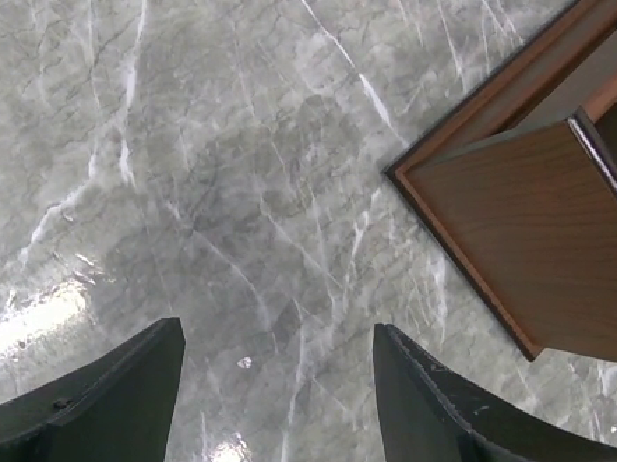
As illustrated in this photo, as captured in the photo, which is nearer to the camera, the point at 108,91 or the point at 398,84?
the point at 108,91

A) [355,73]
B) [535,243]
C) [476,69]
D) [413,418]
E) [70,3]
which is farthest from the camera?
[476,69]

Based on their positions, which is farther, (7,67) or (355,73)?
(355,73)

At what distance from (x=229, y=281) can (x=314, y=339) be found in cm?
5.8

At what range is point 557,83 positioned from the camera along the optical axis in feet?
0.94

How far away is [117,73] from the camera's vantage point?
0.28m

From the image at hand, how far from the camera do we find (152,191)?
279mm

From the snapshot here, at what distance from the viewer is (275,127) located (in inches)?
11.85

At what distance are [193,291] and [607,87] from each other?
8.03 inches

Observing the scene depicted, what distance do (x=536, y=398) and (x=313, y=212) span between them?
0.617 feet

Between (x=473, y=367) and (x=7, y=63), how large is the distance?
0.30 m

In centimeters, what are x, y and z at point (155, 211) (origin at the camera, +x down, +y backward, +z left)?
(-1.0, -27.9, 7.8)

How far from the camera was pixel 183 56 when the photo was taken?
288mm

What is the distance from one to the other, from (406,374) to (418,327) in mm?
222

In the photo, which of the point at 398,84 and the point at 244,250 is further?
the point at 398,84

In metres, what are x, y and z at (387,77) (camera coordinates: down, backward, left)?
(-0.088, -0.323, -0.045)

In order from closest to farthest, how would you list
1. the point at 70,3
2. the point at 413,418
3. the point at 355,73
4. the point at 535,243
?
the point at 413,418 < the point at 535,243 < the point at 70,3 < the point at 355,73

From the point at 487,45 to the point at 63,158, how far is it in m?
0.26

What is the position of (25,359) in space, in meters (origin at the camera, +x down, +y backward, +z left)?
(0.062, -0.256, 0.136)

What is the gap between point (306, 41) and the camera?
1.015 ft

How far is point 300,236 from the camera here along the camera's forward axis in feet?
0.99

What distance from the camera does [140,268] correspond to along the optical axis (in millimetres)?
275

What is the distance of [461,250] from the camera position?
31.3 cm
